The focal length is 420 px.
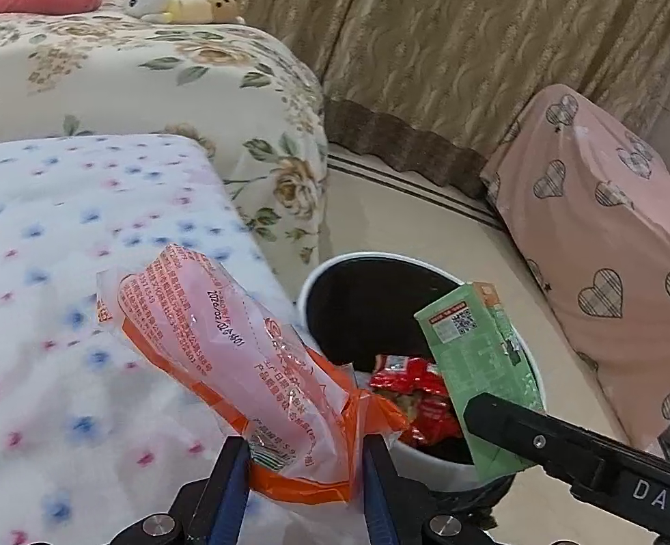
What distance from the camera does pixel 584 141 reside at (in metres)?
1.528

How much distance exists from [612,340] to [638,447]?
38.4cm

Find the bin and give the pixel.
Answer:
(536, 370)

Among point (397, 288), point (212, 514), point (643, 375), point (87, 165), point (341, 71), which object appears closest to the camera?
point (212, 514)

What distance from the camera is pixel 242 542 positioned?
0.124m

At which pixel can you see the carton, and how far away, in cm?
(485, 370), 16.9 cm

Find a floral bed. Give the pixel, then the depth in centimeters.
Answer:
(102, 76), 71.6 centimeters

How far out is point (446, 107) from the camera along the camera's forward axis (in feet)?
6.376

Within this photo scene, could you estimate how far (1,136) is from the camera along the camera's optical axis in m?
0.693

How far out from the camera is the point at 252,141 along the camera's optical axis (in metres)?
0.812

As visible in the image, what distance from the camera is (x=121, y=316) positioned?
0.366 ft

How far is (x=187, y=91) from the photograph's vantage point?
764mm

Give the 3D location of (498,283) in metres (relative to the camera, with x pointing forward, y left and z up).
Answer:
(1.539, -0.627, -0.026)

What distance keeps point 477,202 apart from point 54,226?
223.6 centimetres

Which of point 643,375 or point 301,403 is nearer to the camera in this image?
point 301,403

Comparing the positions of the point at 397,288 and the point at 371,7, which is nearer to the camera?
the point at 397,288

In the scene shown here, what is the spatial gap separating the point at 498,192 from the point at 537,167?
284mm

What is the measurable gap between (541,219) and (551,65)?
2.847 ft

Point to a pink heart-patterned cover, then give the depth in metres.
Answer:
(615,247), 1.265 metres

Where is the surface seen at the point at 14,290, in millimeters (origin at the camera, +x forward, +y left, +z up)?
(171, 163, -3)

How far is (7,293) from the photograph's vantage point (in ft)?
0.551
